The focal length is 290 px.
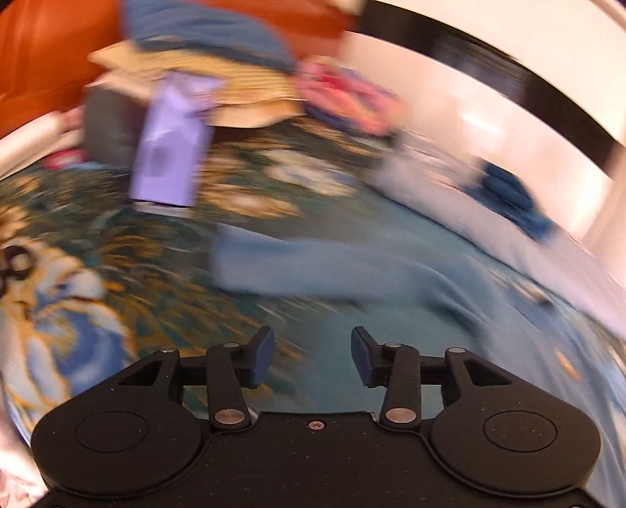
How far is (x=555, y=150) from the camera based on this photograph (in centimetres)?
133.5

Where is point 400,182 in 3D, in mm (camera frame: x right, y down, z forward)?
(155, -148, 527)

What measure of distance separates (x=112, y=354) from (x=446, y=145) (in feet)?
6.318

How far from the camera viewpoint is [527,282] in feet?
1.624

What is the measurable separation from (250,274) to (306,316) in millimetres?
64

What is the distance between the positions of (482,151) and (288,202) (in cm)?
168.8

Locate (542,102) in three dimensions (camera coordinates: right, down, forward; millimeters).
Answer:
(1422, -1007, 1234)

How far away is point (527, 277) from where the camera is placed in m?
0.506

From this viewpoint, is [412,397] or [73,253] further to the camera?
[73,253]

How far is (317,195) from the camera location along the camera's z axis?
18.77 inches

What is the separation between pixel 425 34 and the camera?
1.316 metres

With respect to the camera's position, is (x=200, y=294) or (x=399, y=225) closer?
(x=200, y=294)

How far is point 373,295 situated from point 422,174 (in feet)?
1.167

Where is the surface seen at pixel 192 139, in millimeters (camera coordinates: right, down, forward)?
(-138, -133, 281)

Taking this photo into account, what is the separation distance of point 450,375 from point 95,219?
1.084 ft

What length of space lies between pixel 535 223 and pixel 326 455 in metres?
0.803

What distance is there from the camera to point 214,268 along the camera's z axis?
261mm

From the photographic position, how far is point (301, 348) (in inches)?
8.61

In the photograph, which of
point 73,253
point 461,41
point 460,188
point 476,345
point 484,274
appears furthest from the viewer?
point 461,41

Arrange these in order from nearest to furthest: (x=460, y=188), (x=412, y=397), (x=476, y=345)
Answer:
(x=412, y=397) < (x=476, y=345) < (x=460, y=188)

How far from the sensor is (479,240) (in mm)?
521

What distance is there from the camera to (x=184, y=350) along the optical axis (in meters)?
0.182
